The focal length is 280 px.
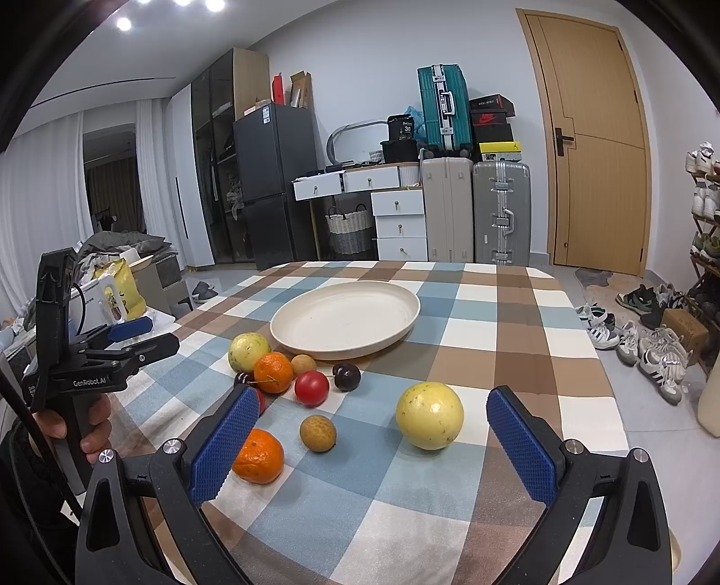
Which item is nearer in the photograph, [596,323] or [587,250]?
[596,323]

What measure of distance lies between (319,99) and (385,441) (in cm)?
283.7

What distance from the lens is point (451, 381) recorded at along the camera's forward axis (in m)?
0.268

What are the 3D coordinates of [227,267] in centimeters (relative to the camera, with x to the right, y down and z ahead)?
(-169.7, -51.0, 286.2)

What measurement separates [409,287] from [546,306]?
0.811ft

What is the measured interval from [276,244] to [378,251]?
0.913 meters

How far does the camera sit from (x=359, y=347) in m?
0.296

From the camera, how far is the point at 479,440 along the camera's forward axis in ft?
0.644

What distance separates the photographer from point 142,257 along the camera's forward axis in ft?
4.388

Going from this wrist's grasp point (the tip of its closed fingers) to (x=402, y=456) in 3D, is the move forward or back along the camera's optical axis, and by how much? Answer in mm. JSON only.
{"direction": "forward", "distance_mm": 66}

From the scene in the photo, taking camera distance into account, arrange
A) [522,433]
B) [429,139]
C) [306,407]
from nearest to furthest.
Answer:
[522,433] → [306,407] → [429,139]

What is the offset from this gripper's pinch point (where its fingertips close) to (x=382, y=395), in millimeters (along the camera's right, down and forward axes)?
(7, 46, 135)

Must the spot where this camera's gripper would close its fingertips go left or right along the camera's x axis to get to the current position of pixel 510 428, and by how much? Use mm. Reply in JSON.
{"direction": "right", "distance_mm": 48}

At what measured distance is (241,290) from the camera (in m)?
0.610

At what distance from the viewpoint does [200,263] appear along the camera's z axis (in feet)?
10.026

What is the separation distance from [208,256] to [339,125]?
2197 mm

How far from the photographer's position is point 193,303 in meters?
1.955

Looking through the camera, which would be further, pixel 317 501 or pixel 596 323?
pixel 596 323

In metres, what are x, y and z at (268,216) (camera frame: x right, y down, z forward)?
(-0.928, -0.836, 2.213)

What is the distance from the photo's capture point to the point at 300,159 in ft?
6.877

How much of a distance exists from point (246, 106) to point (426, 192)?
207.4 cm

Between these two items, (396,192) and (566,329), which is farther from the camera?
(396,192)

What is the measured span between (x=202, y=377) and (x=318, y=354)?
0.174 meters

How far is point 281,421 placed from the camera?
24.1 cm

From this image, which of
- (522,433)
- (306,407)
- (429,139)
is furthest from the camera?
(429,139)

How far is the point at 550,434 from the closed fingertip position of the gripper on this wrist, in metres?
0.082

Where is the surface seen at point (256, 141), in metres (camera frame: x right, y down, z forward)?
(-1.016, -1.472, 1.913)
